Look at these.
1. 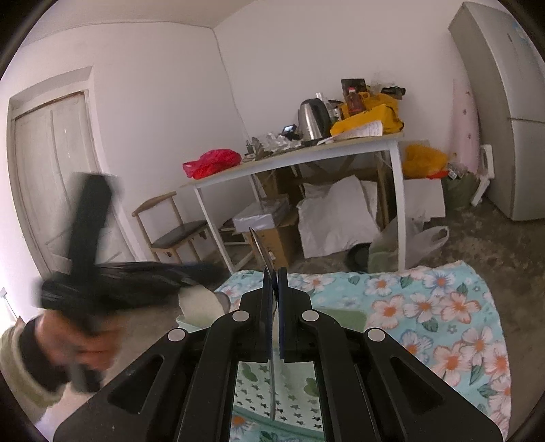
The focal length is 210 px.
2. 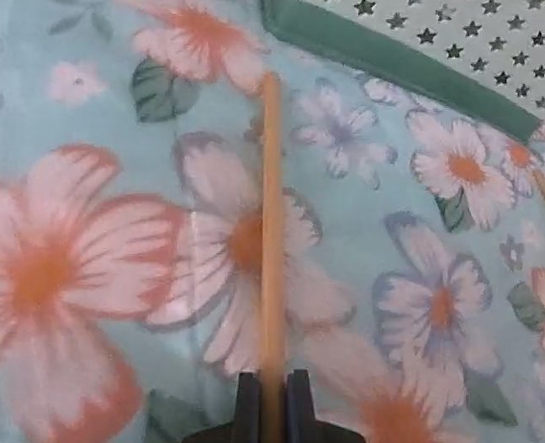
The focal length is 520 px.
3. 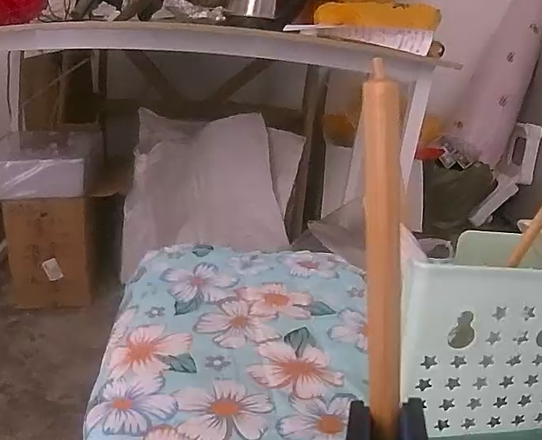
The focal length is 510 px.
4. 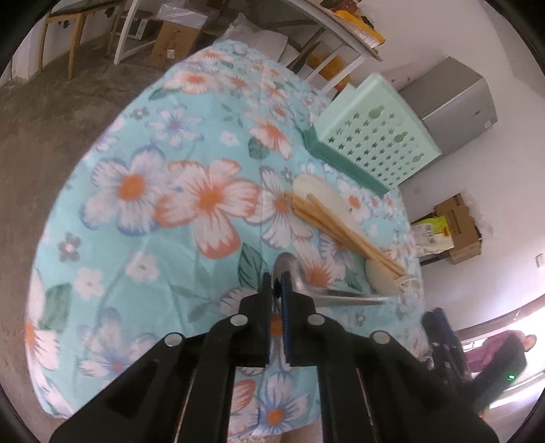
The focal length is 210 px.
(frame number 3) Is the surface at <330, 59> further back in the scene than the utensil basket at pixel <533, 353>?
Yes.
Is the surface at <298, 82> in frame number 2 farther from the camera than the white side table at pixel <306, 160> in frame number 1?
No.
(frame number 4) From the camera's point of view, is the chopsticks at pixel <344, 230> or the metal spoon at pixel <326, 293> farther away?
The chopsticks.
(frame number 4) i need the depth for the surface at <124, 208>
3.8 in.
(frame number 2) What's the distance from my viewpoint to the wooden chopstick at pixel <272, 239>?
5.8 in.
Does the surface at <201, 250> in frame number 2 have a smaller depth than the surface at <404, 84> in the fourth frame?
Yes.
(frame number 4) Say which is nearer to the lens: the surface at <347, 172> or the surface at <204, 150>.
The surface at <204, 150>.
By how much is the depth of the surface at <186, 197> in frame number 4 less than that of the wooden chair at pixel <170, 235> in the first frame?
49.9 in.
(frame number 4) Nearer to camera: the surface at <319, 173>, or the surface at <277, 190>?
The surface at <277, 190>.
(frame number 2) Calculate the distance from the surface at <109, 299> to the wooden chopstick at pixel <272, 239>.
2.0 in.
